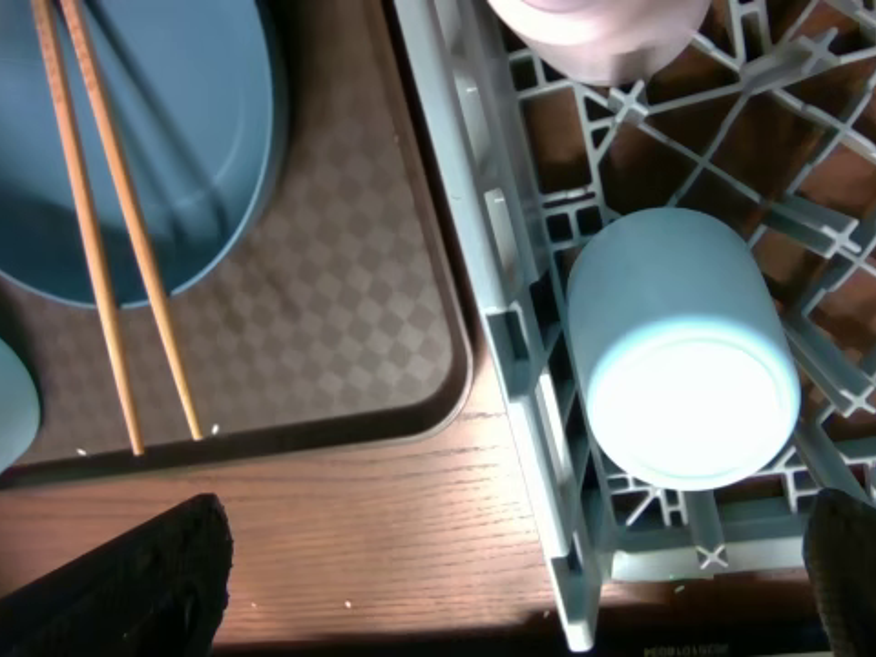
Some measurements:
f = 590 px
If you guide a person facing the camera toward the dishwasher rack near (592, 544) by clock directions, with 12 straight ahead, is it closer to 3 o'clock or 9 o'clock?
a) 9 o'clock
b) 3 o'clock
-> a
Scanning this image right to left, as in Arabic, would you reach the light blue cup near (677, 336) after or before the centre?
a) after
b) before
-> b
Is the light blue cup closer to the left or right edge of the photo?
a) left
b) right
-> b
